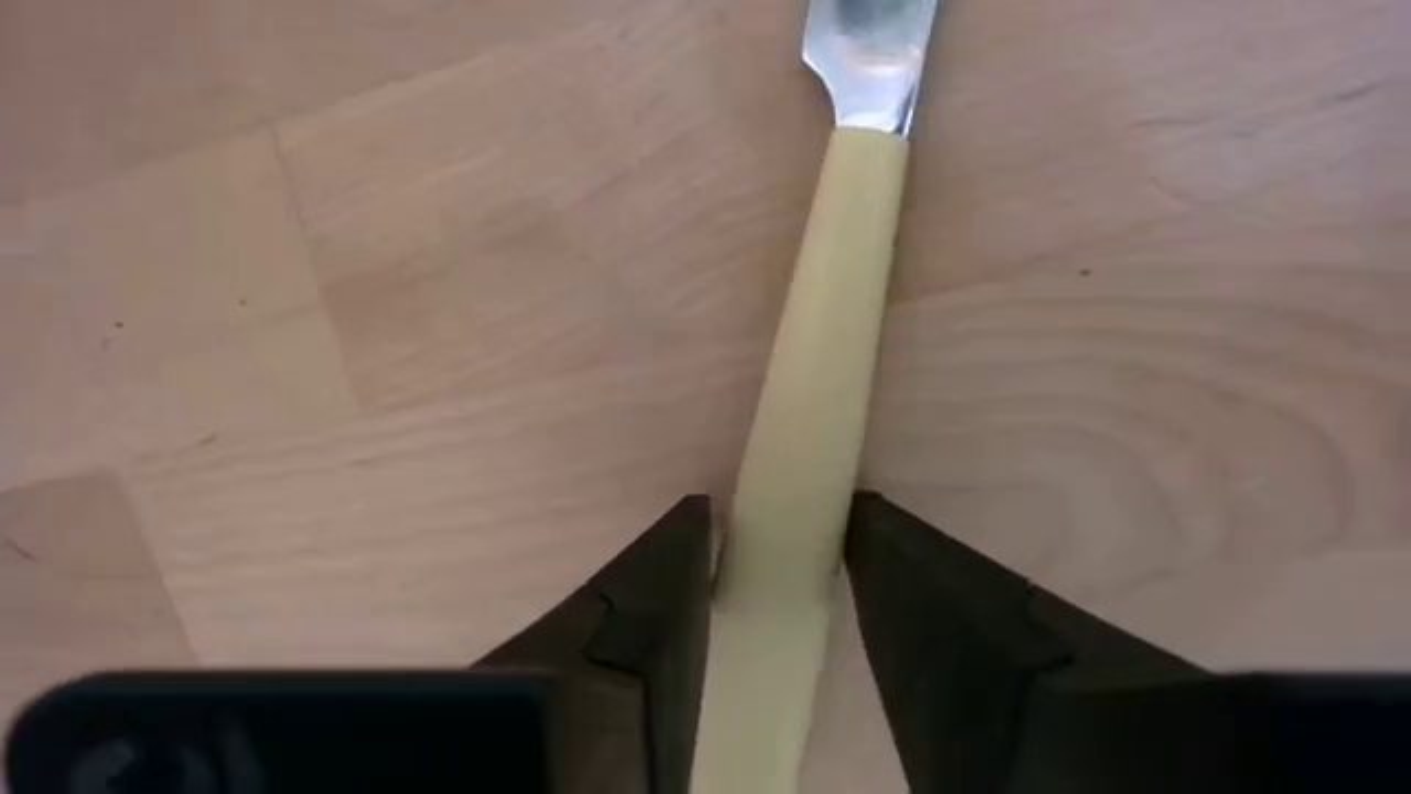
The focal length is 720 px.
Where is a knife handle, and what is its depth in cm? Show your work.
Pixel: (796, 484)
Opposite edges: (769, 604), (873, 130)
Span in the image = √((873 − 769)² + (604 − 130)²) = 485 px
Actual span ≈ 6.1 cm
Depth = focal length × actual span / span in the image = 720 × 6.1 / 485 = 9.1 cm
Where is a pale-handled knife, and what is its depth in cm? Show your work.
Pixel: (865, 34)
Opposite edges: (764, 388), (868, 406)
Span in the image = √((868 − 764)² + (406 − 388)²) = 106 px
Actual span ≈ 1.3 cm
Depth = focal length × actual span / span in the image = 720 × 1.3 / 106 = 8.8 cm
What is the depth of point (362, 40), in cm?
9.9
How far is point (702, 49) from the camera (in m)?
0.091
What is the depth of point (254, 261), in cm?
11.1
